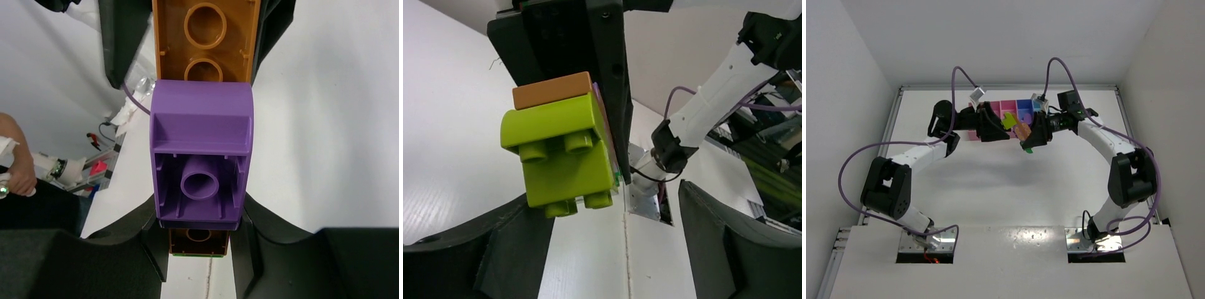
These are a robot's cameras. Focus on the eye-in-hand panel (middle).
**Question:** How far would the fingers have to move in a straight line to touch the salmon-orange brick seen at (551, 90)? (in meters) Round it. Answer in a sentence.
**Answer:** It measures 0.06 meters.

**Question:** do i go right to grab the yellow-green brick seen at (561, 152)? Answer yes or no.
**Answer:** No.

